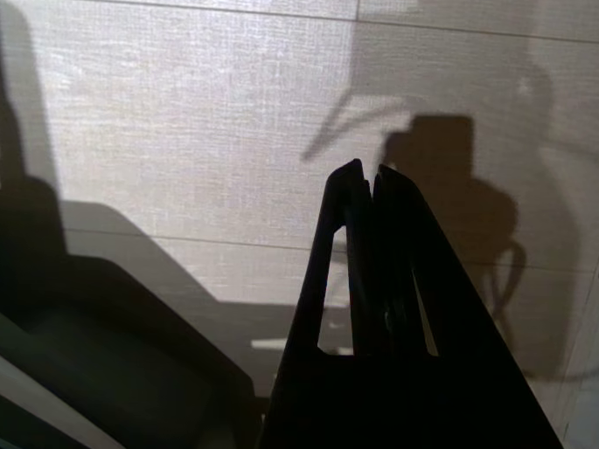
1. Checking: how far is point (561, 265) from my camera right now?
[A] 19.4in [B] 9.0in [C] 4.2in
[A] 19.4in
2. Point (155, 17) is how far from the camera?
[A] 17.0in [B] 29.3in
[A] 17.0in
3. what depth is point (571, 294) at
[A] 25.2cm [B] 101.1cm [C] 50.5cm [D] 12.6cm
[C] 50.5cm
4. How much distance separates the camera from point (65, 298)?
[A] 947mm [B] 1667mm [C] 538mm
[C] 538mm
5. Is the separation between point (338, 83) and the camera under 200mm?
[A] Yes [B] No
[B] No
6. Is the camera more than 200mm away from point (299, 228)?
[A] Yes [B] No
[A] Yes
